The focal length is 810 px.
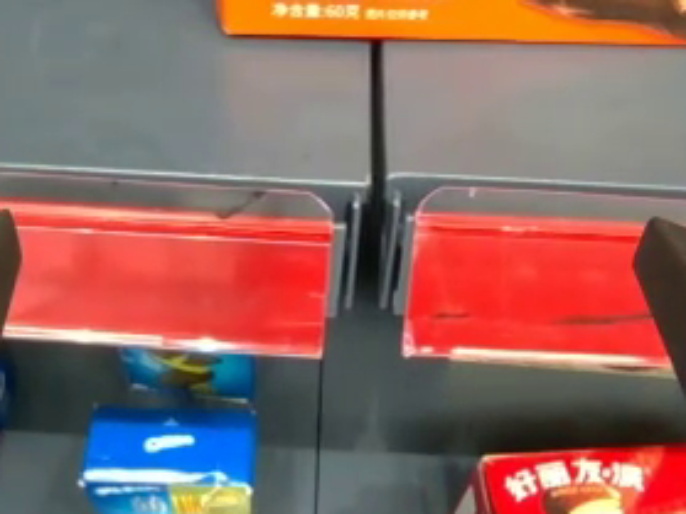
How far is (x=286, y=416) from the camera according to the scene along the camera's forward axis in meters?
0.603

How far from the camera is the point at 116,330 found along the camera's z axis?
0.731ft

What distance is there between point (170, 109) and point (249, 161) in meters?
0.029

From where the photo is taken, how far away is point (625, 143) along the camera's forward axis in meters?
0.220

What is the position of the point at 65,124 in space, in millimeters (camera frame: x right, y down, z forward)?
(-76, -36, 214)

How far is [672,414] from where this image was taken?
0.615 meters

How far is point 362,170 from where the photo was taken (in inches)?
8.29

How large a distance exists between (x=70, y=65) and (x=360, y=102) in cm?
8.5

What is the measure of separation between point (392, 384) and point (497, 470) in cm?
14.7

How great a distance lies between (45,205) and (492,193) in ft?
0.382

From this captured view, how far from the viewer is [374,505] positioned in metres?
0.575

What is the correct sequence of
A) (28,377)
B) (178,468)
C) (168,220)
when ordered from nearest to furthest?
1. (168,220)
2. (178,468)
3. (28,377)

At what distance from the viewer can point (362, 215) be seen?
0.711ft

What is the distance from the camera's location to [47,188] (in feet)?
0.672

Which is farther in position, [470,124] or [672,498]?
[672,498]

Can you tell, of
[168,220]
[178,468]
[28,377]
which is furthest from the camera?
[28,377]

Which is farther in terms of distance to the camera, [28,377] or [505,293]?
[28,377]

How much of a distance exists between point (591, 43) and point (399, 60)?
0.057 metres

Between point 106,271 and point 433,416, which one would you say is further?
point 433,416

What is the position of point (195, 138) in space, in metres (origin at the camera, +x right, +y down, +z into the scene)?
(-0.040, -0.032, 0.213)

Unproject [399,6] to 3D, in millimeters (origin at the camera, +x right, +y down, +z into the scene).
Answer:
(15, -71, 229)

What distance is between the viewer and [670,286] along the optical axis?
12.0 cm

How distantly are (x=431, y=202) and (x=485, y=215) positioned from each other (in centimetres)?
1.4
